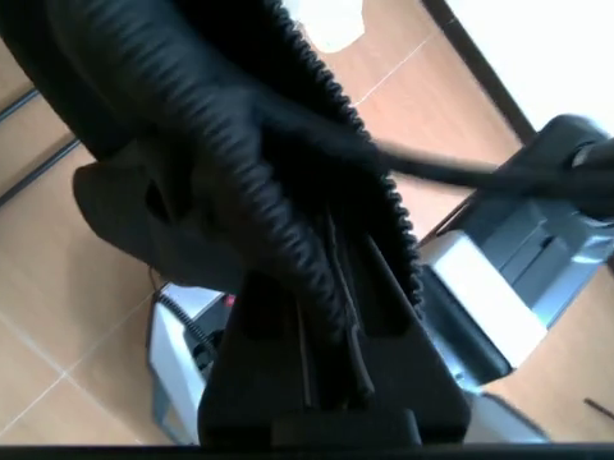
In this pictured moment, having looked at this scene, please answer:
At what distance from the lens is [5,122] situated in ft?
3.349

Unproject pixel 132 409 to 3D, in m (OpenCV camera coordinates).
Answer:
(-0.480, 0.493, 1.099)

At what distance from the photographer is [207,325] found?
942mm

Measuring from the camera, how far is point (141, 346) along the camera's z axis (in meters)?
1.118

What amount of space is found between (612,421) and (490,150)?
49.11 inches

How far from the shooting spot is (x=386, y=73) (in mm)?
1444

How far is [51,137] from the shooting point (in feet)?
3.474

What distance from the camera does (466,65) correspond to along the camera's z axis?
1563 mm

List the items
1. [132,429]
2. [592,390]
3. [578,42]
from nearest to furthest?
[132,429] < [578,42] < [592,390]

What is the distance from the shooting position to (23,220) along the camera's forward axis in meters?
1.029

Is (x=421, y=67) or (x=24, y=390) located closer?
(x=24, y=390)

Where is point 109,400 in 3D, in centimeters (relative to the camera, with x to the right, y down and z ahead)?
(-53.6, 46.2, 108.1)

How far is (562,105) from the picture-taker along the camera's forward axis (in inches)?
60.71

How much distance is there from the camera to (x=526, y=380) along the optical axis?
1651mm

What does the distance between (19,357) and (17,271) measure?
22.2 centimetres

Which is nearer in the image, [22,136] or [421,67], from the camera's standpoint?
[22,136]

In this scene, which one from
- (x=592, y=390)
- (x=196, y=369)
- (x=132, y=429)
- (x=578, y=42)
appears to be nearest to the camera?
(x=196, y=369)

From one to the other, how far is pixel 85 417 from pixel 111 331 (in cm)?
23.3

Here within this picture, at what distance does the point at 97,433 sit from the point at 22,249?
53.0cm

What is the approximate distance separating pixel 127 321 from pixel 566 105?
5.346 feet

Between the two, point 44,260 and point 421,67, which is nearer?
point 44,260

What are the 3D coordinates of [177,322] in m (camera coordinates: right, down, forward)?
(-0.293, 0.208, 0.914)

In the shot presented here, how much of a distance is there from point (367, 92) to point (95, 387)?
1222 mm
